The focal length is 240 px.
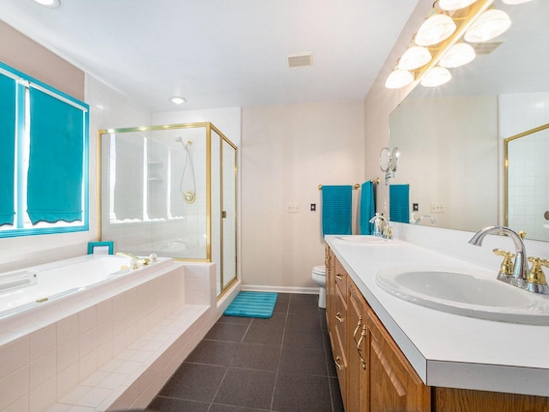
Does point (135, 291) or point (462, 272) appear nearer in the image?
point (462, 272)

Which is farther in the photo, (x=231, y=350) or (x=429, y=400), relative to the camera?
(x=231, y=350)

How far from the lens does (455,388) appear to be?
39cm

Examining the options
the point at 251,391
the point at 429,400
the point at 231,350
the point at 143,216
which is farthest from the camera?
the point at 143,216

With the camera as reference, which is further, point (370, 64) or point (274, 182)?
point (274, 182)

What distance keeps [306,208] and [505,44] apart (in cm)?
217

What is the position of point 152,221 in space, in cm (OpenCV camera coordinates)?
(-134, 17, 253)

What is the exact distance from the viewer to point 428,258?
3.90 ft

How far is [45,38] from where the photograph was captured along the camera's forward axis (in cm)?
178

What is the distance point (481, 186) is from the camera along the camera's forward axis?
1.01 m

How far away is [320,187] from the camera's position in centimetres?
288

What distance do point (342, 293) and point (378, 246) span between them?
1.67 ft

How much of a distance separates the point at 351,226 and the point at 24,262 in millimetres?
3013

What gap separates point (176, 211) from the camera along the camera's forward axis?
2456 mm

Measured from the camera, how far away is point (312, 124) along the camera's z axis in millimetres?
2930

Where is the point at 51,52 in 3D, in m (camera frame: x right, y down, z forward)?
(-1.87, -1.28, 1.92)

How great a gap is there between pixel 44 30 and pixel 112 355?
232cm

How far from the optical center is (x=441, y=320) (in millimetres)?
516

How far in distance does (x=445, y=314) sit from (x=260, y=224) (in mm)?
2509

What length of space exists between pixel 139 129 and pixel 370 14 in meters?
2.23

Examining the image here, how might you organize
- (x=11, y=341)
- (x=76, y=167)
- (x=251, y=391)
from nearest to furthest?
(x=11, y=341), (x=251, y=391), (x=76, y=167)

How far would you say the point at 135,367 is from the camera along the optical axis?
1230 millimetres

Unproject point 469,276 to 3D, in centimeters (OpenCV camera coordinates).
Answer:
(67, 24, 83)
